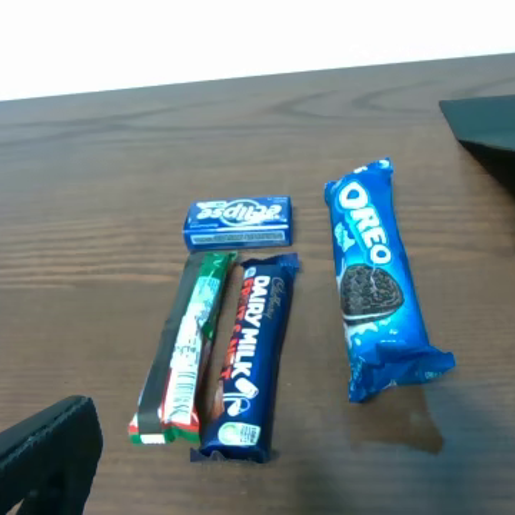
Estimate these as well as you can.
Query: Is the Oreo packet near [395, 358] currently positioned right of the claw? Answer in JSON.
Result: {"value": true}
Query: Look at the dark blue wrapper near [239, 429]: is the Oreo packet to its left or its right in the photo? Answer in JSON.
Result: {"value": "right"}
Query: Is the gripper's fingertip position past the dark blue wrapper after moving 15 centimetres forward? Answer in JSON.
Result: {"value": true}
Query: If the gripper has to avoid the dark blue wrapper, which way should it move vertically in the image, up or down? Answer in JSON.
Result: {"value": "up"}
Query: Will moving the gripper forward by 20 centimetres undershoot the Oreo packet at the fingertips? Answer in JSON.
Result: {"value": false}
